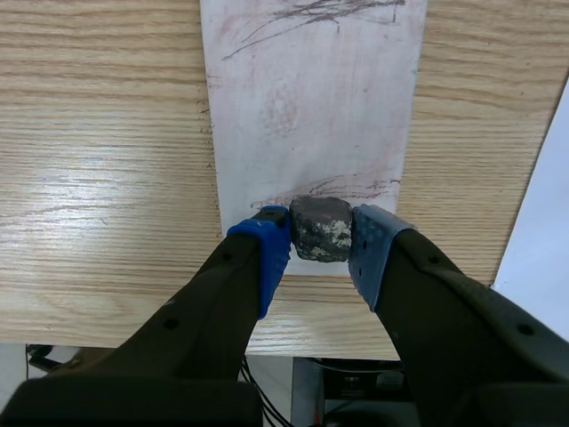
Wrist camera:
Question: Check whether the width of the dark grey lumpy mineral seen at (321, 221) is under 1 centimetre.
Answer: No.

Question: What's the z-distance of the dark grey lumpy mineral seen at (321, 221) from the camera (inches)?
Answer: 5.0 inches.

